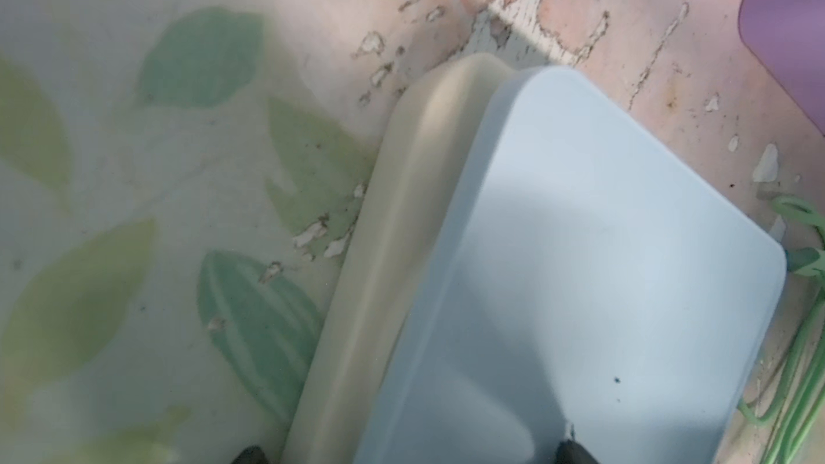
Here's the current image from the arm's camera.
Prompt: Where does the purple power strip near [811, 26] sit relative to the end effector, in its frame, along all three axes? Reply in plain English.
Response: 5.5 in to the right, 3.4 in up and 3.5 in forward, gripper frame.

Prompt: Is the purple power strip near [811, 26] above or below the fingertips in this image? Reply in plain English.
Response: In the image, the purple power strip near [811, 26] is above the fingertips.

